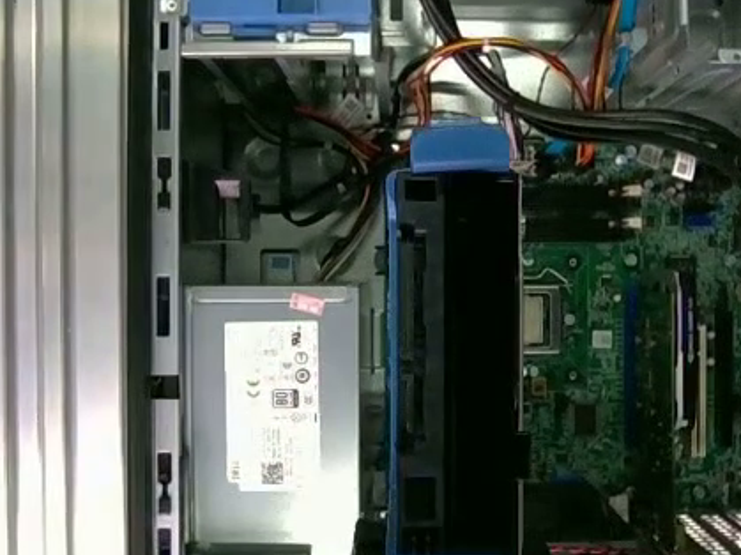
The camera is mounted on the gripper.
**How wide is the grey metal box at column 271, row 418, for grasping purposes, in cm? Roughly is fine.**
8 cm

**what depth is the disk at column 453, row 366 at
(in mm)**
126 mm

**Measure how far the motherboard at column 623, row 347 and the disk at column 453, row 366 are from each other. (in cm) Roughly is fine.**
36 cm

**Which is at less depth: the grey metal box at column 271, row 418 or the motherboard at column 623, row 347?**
The grey metal box

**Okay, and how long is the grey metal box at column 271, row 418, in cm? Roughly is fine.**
12 cm

